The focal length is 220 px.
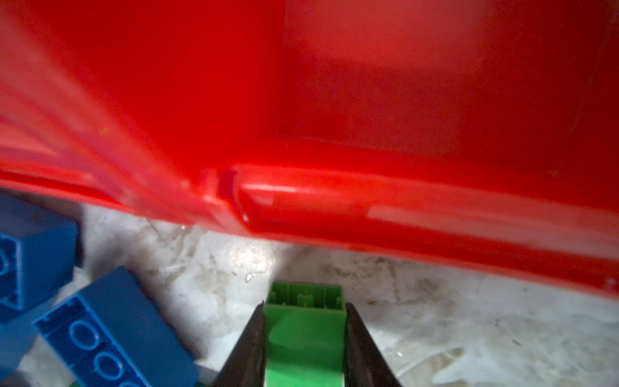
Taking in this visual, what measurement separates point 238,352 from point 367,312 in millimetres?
57

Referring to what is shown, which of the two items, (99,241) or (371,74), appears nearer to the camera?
(371,74)

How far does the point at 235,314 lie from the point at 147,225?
57mm

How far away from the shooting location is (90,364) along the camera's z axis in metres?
0.09

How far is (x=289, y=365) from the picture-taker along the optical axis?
84mm

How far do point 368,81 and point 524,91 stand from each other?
0.05 m

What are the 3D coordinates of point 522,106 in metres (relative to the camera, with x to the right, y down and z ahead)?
(0.071, -0.026, 0.071)

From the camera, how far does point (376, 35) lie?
0.234ft

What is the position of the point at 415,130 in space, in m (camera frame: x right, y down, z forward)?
(0.039, -0.020, 0.076)

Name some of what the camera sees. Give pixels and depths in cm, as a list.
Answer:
- green lego [305, 332]: 8.2 cm

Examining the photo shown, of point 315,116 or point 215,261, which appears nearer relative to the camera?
point 315,116

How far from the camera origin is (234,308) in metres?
0.10

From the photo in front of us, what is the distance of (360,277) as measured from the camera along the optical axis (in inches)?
3.67

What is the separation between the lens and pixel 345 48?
0.07 metres

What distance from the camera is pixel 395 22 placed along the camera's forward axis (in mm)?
70

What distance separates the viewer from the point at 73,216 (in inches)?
4.06

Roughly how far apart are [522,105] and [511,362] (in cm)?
10.0
